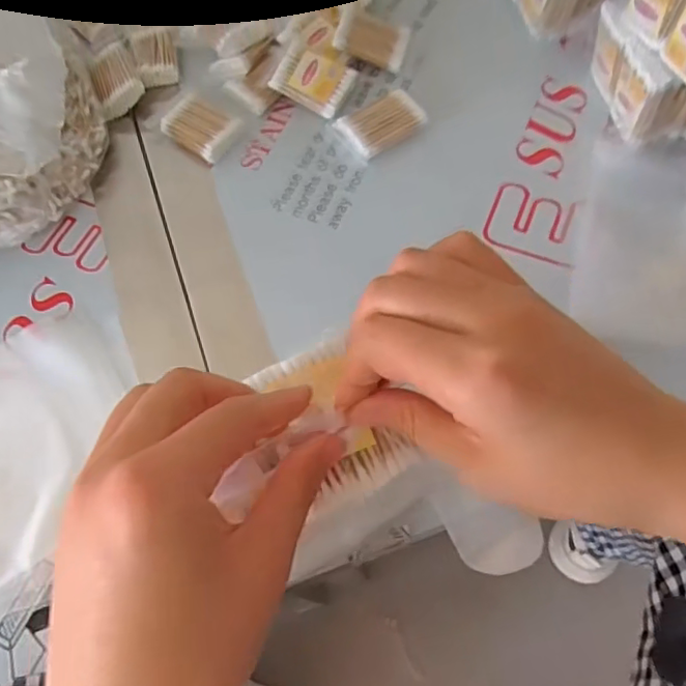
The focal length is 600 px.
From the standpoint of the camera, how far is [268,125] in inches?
24.00

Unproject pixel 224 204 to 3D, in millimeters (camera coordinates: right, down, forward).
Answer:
(-112, -130, 567)

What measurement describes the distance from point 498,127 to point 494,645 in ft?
2.122

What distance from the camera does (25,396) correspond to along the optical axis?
501 mm

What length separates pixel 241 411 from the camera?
0.668ft

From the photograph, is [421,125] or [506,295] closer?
[506,295]

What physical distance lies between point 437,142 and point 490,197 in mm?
80

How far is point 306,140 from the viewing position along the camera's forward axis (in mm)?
594

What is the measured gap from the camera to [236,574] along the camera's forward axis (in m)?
0.184

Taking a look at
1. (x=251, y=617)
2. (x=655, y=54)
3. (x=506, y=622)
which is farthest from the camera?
(x=506, y=622)

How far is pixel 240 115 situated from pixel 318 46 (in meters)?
0.102

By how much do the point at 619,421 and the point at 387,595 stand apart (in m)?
0.719

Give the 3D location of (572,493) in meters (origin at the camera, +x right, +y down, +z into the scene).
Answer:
(0.074, 0.049, 0.194)

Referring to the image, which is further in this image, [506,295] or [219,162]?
[219,162]

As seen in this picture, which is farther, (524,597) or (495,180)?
(524,597)

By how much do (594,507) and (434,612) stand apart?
70.2 centimetres

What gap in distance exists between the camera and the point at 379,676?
800 mm

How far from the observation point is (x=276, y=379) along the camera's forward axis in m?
0.266

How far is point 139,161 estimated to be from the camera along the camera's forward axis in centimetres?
60.7

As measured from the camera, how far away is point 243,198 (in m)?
0.567

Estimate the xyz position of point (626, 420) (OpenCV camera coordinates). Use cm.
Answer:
(8.8, 2.4, 18.7)

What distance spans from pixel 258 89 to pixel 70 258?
0.827ft

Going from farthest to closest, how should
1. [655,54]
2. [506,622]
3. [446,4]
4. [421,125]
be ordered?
[506,622]
[446,4]
[421,125]
[655,54]
